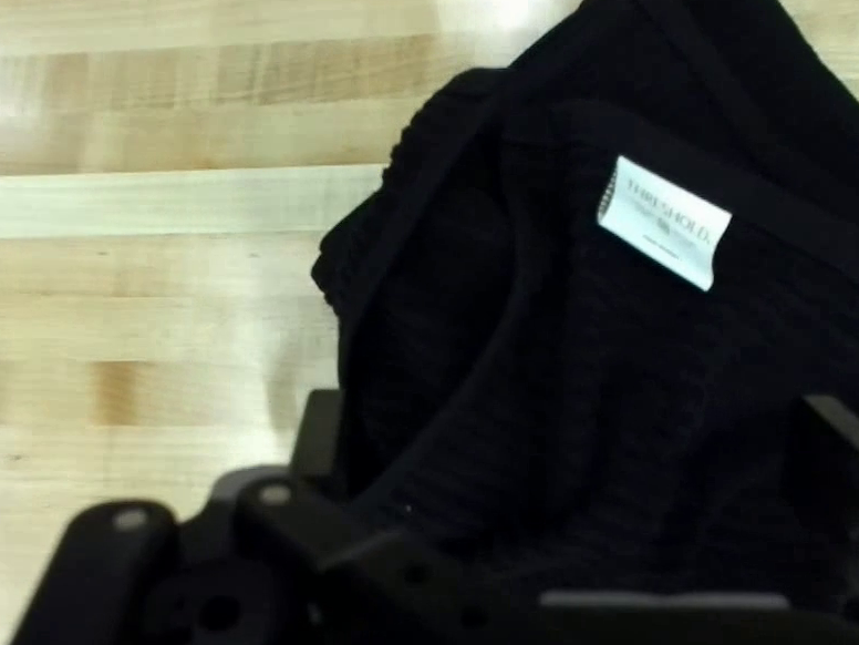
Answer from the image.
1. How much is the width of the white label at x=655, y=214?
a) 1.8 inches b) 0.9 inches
b) 0.9 inches
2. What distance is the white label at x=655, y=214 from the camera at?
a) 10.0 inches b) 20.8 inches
a) 10.0 inches
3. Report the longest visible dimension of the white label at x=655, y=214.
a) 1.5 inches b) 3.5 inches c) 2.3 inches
a) 1.5 inches
